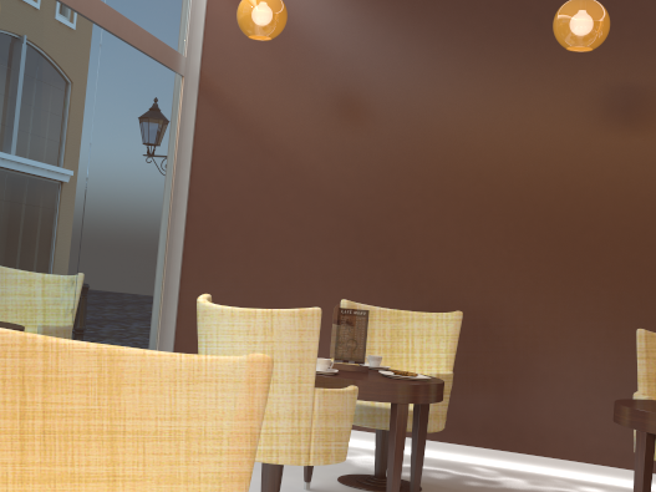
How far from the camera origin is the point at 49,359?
2116 millimetres

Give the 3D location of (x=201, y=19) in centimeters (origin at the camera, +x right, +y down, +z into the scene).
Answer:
(-94, -168, 808)

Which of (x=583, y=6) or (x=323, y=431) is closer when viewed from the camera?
(x=323, y=431)

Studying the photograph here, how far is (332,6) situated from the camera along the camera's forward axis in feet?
26.0

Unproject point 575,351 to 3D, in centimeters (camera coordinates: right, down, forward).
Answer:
(161, 69, 741)

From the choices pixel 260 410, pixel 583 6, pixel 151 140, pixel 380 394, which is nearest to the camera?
pixel 260 410

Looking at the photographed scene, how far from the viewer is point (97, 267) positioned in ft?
22.0

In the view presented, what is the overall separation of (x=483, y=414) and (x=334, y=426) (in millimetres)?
2987

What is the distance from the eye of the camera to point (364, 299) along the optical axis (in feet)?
25.5

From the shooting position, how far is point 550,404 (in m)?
7.44

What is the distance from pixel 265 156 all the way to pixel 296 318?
3.50 meters

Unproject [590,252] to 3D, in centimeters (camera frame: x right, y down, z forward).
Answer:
(171, 4, 741)

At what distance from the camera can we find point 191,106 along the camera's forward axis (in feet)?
26.4

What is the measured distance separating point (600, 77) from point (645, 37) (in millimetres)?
375

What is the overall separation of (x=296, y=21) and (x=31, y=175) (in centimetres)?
290

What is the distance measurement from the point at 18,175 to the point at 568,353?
381 centimetres

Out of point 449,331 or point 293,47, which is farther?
point 293,47

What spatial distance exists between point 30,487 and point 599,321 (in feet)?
18.9

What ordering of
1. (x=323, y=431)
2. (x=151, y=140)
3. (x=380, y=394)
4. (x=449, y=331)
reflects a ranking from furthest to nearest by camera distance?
(x=151, y=140) > (x=449, y=331) > (x=380, y=394) > (x=323, y=431)

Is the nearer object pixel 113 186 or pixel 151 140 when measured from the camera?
pixel 113 186

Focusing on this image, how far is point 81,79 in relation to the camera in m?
6.23

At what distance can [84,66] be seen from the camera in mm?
6249

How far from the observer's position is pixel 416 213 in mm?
7731
